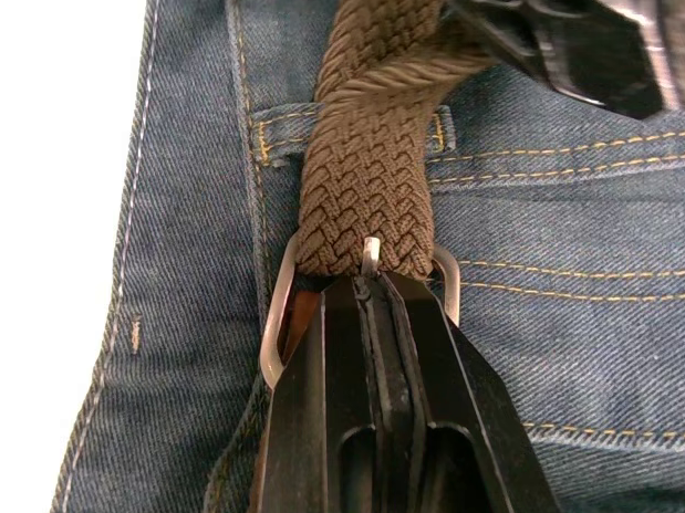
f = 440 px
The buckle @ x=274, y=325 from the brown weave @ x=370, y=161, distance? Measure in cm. 4.2
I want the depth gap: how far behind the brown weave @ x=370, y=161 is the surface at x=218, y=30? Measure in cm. 2.2
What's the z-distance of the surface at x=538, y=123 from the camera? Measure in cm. 11.1
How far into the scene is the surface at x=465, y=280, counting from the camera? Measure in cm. 10.4
